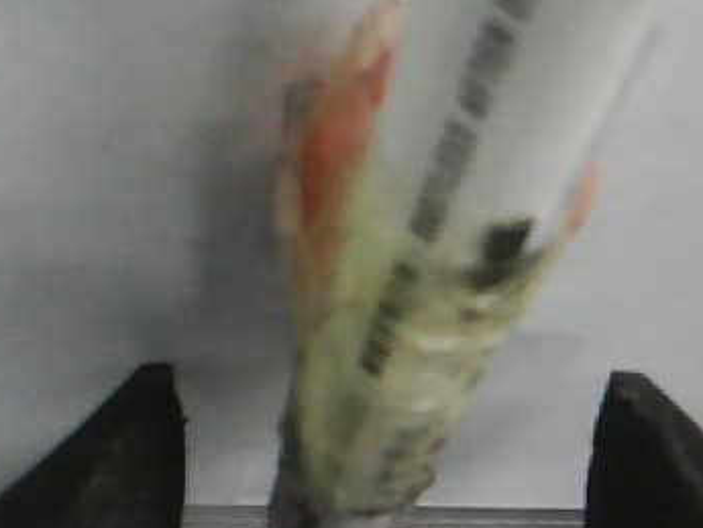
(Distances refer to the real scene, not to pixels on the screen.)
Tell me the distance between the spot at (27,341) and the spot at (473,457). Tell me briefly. My estimate is 7.3 centimetres.
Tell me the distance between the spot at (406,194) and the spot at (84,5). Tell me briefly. My estimate is 3.5 centimetres.
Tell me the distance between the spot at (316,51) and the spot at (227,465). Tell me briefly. My estimate is 8.3 centimetres.
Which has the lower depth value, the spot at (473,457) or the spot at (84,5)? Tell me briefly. the spot at (84,5)
